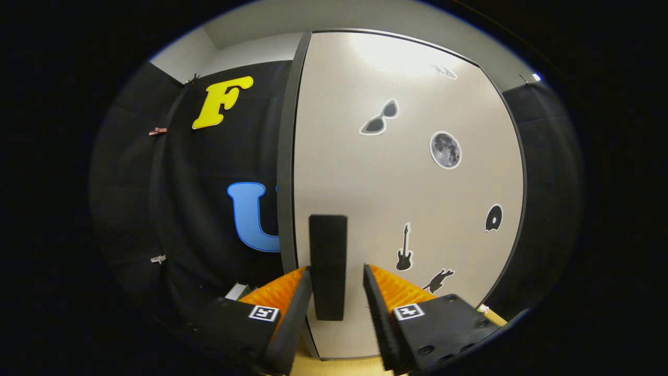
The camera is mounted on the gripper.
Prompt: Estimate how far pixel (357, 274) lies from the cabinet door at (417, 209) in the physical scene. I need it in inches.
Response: I'd say 3.7 in.

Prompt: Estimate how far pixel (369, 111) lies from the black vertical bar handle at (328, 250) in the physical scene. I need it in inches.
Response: I'd say 5.7 in.

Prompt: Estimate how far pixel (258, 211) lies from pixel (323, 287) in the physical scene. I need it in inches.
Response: I'd say 19.9 in.

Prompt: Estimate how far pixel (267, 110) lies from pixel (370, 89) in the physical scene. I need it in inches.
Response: I'd say 21.4 in.

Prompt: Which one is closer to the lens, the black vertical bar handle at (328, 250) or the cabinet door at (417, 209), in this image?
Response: The black vertical bar handle is in front.

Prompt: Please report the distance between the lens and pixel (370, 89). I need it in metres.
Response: The depth is 0.137 m.

